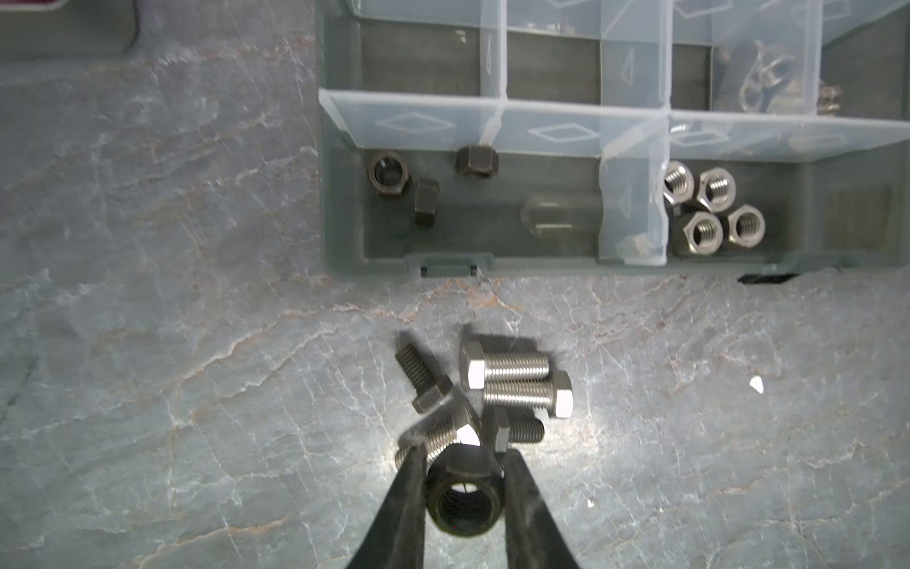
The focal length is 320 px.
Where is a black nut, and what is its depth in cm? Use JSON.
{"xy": [475, 159], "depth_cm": 16.2}
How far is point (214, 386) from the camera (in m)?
0.171
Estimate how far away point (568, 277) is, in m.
0.191
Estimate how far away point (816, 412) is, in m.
0.218
